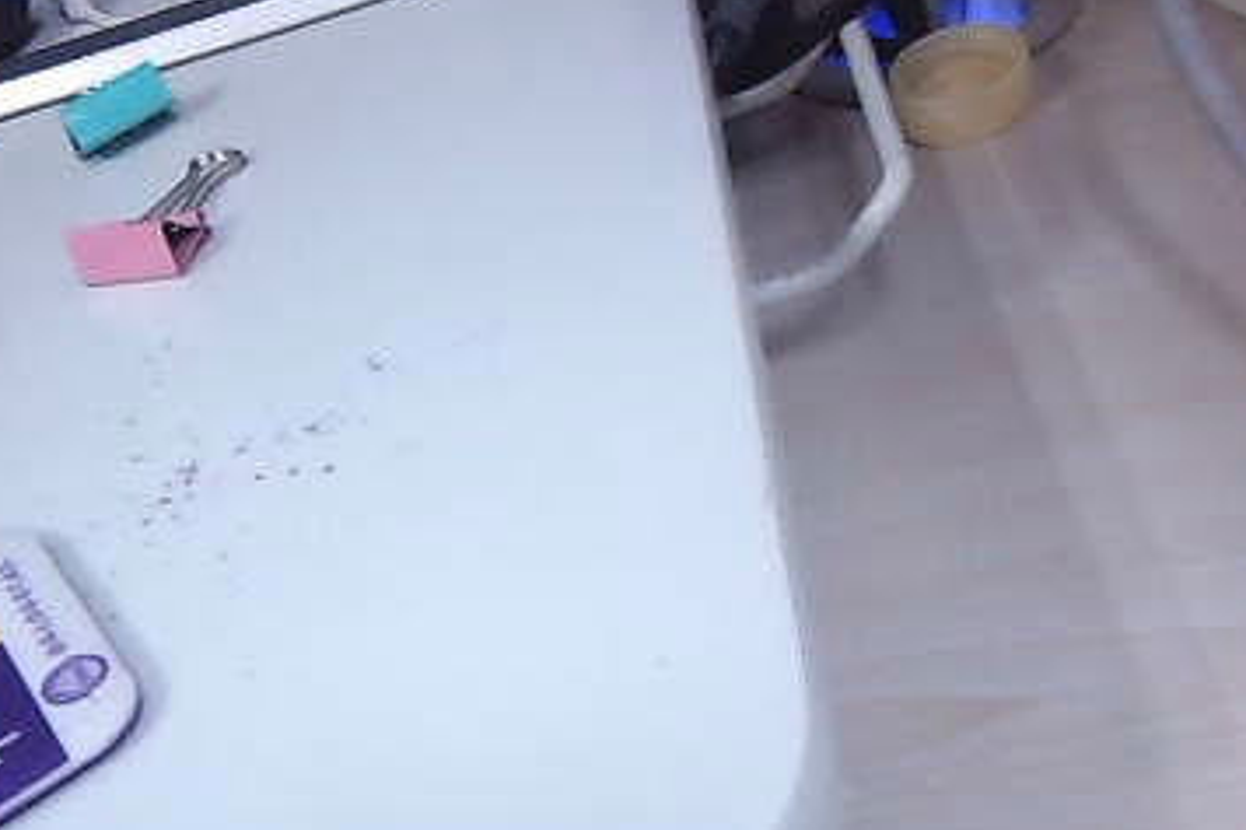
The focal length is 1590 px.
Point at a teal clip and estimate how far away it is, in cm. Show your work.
Position in the image: (120, 110)
Edge pixels: (67, 136), (170, 85)
Apparent size = sqrt((170 - 67)^2 + (136 - 85)^2) = 115 px
Actual size ≈ 2.8 cm
Distance from the camera = focal length * actual size / apparent size = 1590 * 2.8 / 115 = 38.7 cm
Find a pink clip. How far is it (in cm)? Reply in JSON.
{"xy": [141, 243], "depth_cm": 32.7}
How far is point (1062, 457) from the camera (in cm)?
29.2
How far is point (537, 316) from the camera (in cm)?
27.2
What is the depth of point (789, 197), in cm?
38.2
